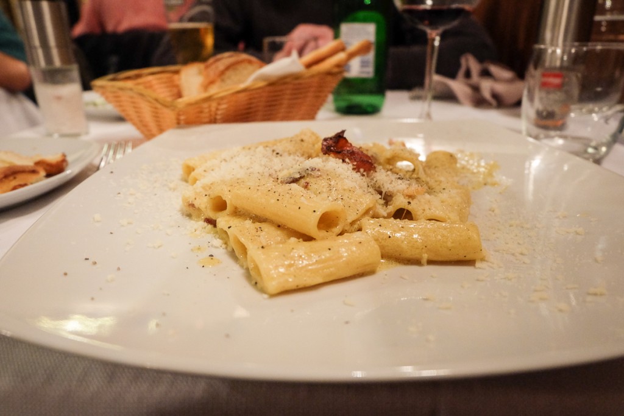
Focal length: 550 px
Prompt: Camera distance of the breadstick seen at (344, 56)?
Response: About 550 millimetres.

